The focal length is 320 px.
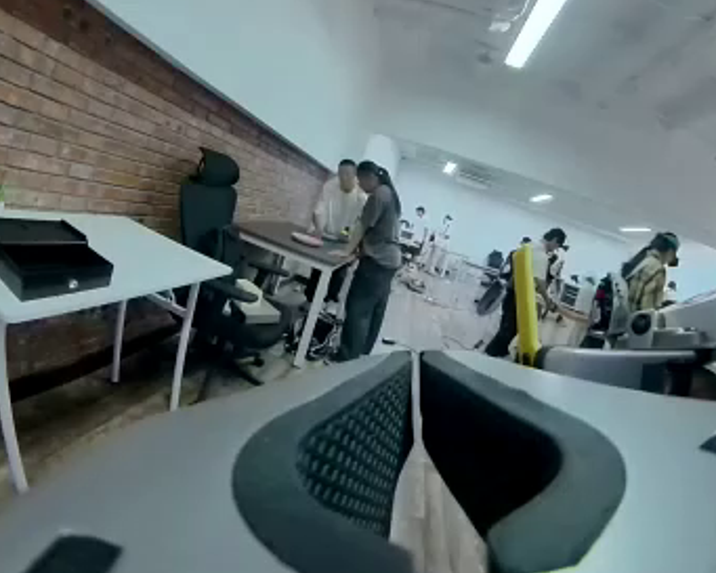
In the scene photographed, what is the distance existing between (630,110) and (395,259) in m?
3.724

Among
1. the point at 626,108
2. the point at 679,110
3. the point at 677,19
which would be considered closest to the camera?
the point at 677,19

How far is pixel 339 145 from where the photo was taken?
3.095 meters

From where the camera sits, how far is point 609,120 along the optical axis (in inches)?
111.16

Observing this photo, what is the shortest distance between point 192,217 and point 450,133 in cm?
316.0

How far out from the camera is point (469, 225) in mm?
4534

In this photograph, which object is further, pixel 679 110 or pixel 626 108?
pixel 626 108

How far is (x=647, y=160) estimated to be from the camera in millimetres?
2855

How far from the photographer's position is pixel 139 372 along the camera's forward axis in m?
1.471

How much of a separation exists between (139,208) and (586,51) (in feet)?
12.495

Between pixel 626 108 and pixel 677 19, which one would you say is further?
pixel 626 108

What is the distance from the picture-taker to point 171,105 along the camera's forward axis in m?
1.175

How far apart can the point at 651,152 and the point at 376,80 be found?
12.511 feet

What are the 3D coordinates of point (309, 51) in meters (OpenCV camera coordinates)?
(-0.380, -1.533, 1.740)

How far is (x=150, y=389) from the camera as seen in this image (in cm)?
141.0

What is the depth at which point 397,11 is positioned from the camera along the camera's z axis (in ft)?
7.332

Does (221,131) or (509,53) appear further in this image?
(509,53)

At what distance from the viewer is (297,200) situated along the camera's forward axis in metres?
3.004

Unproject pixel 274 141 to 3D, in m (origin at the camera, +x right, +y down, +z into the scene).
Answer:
(-0.643, -1.024, 2.138)

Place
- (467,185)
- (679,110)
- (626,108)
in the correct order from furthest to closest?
1. (467,185)
2. (626,108)
3. (679,110)

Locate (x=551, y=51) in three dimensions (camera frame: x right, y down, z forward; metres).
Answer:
(1.954, -2.331, 2.246)

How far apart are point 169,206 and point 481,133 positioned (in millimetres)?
3372

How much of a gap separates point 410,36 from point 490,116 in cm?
136.8
